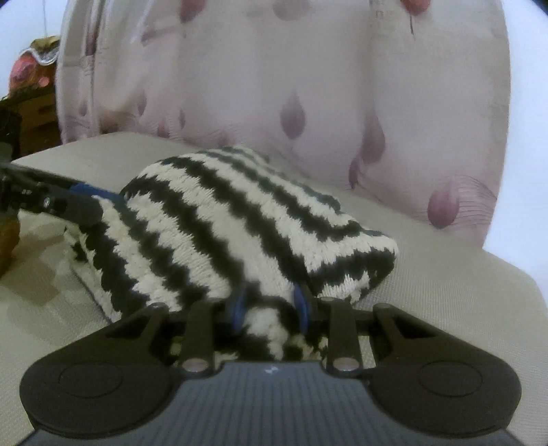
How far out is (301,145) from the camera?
1.522ft

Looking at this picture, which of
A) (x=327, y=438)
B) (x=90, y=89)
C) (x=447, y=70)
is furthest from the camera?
(x=90, y=89)

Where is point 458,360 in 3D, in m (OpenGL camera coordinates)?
(0.051, -0.036, -0.048)

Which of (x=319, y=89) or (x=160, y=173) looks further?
(x=319, y=89)

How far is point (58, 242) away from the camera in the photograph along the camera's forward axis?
0.21 m

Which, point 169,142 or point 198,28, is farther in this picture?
point 169,142

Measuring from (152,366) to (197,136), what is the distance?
590 mm

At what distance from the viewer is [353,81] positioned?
1.173 ft

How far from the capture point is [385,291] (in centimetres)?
23.1

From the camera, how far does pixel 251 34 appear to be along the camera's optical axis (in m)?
0.40

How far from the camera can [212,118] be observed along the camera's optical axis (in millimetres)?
524

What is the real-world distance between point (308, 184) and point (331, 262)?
0.30 meters

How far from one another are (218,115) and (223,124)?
23 mm

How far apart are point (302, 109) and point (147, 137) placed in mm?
485

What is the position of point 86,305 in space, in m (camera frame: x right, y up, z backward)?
(-0.145, -0.062, -0.159)

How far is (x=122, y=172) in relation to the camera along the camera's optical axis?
405 millimetres

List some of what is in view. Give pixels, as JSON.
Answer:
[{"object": "wooden cabinet", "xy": [34, 120]}]

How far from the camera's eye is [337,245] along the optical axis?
18.7cm
